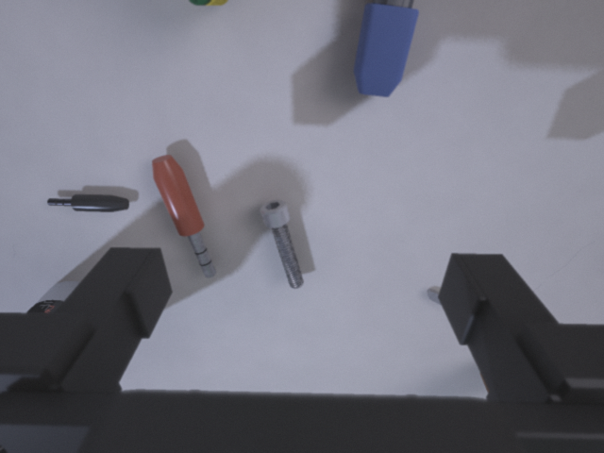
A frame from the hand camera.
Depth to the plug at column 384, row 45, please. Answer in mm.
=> 106 millimetres.
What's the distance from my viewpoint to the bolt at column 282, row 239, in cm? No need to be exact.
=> 16 centimetres.
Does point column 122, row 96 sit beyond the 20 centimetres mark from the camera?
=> No.
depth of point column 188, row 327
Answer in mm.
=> 210 millimetres.
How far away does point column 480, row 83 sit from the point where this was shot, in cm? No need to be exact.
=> 12 centimetres.
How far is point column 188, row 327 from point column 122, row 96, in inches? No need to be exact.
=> 5 inches.
